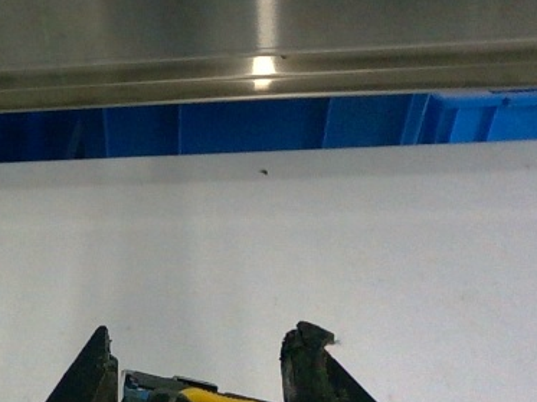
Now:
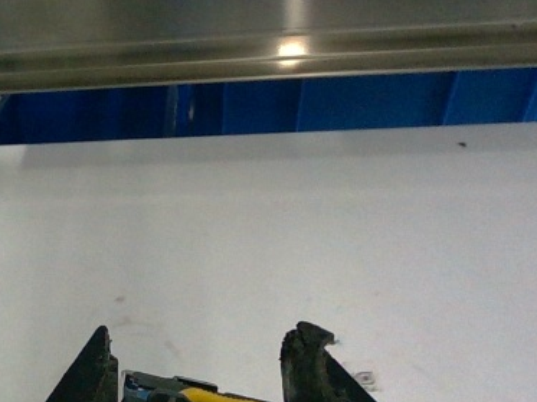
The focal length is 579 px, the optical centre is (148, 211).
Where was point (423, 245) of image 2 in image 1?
[195, 281]
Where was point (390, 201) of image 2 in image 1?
[179, 233]
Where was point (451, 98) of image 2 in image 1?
[327, 122]
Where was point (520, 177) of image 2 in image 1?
[315, 211]
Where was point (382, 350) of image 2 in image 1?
hidden
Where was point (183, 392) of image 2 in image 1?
on the gripper
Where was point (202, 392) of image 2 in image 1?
on the gripper
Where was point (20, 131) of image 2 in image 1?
out of view
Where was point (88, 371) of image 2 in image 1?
on the gripper
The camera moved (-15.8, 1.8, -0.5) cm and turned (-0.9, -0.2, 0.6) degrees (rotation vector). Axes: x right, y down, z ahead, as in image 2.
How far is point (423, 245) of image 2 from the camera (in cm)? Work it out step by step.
Match in image 1: (195, 281)
Lens distortion: small
Without the rotation = (195, 281) rotated by (0.9, 0.2, -0.6) degrees = (198, 271)
Parallax in x = 198 - 423 = -225 px
Pixels from centre = 198 - 148 = 50 px
Depth = (focal length * move right - pixels from centre * move ahead) / parallax = (579 * (-15.8) - 50 * (-0.5)) / (-225) = (-9148.2 - (-25)) / (-225) = -9123.2 / (-225) = 40.5 cm
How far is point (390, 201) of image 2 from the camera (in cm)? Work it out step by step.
Match in image 1: (179, 233)
Lens distortion: small
Without the rotation = (179, 233) rotated by (0.9, 0.2, -0.6) degrees = (181, 224)
Parallax in x = 181 - 390 = -209 px
Pixels from centre = 181 - 148 = 33 px
Depth = (focal length * move right - pixels from centre * move ahead) / parallax = (579 * (-15.8) - 33 * (-0.5)) / (-209) = (-9148.2 - (-16.5)) / (-209) = -9131.7 / (-209) = 43.7 cm
